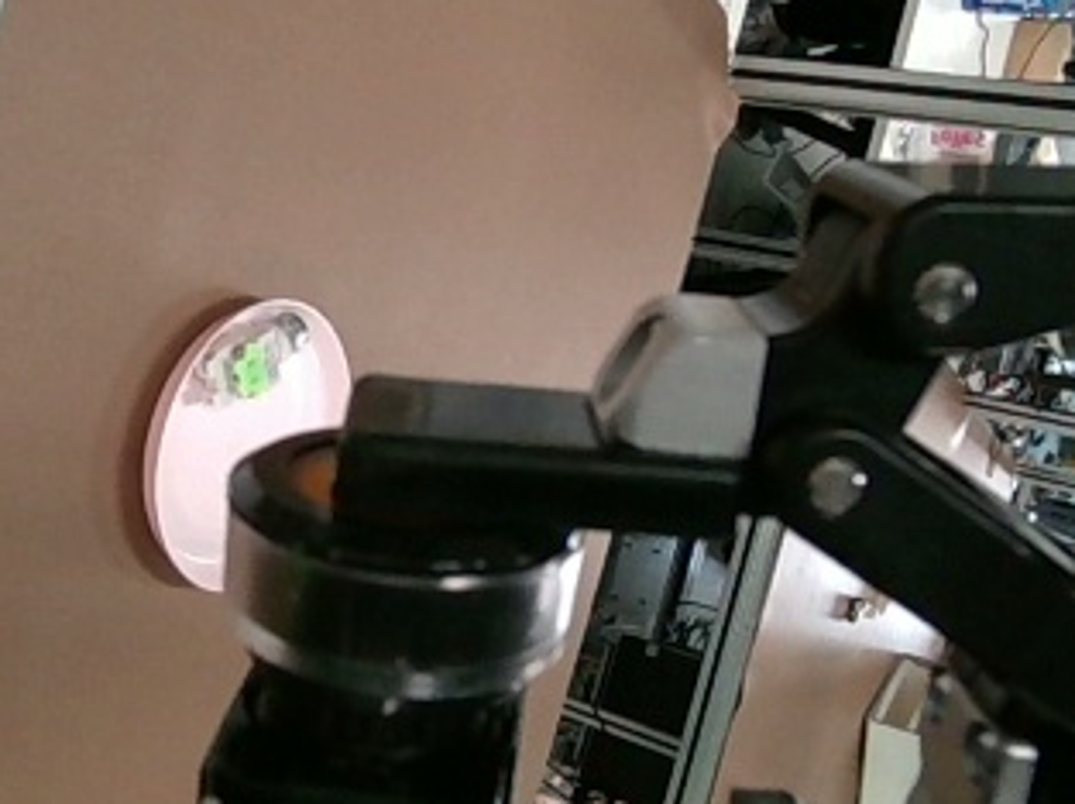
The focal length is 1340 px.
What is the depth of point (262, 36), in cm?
75.4
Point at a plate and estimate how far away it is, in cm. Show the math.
Location: (262, 379)
Opposite edges: (155, 534), (317, 312)
Apparent size = √((317 − 155)² + (534 − 312)²) = 275 px
Physical size ≈ 16.7 cm
Depth = focal length × physical size / apparent size = 1340 × 16.7 / 275 = 81.4 cm
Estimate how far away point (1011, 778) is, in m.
0.16
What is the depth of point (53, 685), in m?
0.72
